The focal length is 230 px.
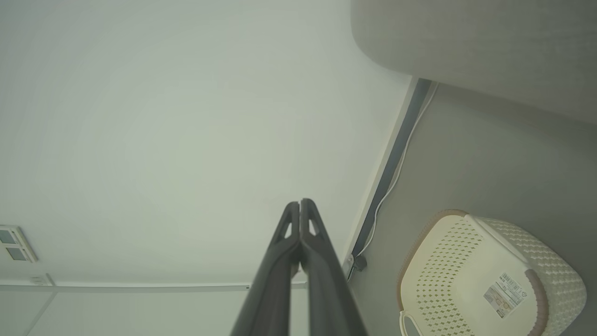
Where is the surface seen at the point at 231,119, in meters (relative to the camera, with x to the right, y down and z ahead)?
(-0.190, -0.190, 0.682)

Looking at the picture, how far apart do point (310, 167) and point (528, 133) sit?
0.558 meters

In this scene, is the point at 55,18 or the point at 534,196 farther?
the point at 55,18

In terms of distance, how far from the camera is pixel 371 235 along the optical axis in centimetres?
100.2

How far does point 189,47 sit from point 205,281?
906mm

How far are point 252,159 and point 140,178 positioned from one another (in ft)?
1.178

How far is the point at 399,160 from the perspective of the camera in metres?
0.836

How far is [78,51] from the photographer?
0.537 m

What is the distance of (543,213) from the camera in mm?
393

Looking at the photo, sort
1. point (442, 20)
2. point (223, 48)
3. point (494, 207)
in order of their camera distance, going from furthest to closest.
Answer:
point (223, 48), point (494, 207), point (442, 20)

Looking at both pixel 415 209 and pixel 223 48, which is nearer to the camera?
pixel 223 48

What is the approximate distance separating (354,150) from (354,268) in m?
0.636

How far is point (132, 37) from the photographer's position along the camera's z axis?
542 mm

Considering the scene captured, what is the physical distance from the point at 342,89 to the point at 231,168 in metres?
0.432

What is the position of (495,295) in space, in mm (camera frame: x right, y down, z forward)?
(420, 234, 457)

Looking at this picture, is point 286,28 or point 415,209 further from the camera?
point 415,209

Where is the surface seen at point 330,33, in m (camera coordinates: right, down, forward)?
(0.094, -0.401, 0.609)

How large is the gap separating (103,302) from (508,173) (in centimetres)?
138.9

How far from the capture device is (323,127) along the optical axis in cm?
74.4

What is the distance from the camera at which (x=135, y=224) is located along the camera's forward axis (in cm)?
81.4

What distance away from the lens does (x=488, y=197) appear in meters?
0.501

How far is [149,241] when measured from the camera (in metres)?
0.861

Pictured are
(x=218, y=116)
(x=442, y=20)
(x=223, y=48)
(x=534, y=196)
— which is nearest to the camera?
(x=442, y=20)
